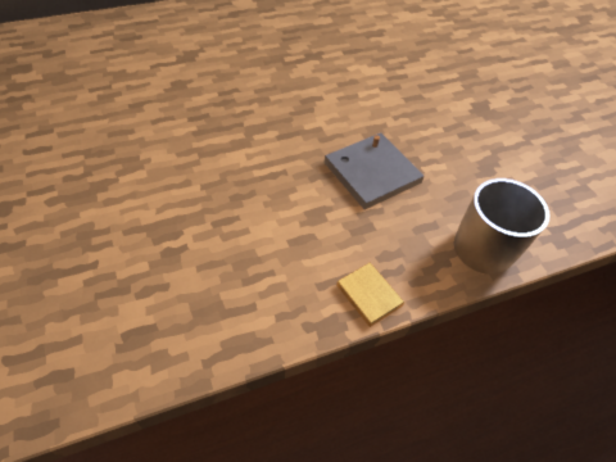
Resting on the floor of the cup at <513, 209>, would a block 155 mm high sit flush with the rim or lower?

no

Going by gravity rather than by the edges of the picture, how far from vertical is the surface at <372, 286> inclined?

90 degrees

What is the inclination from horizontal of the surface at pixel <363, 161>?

0 degrees

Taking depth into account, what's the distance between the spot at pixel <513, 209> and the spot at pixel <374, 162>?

169 mm

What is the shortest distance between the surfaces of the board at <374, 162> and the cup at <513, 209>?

76 mm

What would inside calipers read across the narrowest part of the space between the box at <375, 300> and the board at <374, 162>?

78 mm

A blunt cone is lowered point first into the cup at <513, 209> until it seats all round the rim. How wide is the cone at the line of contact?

67 mm

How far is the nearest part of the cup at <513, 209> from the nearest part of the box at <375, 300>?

91 mm

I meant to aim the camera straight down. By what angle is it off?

36 degrees

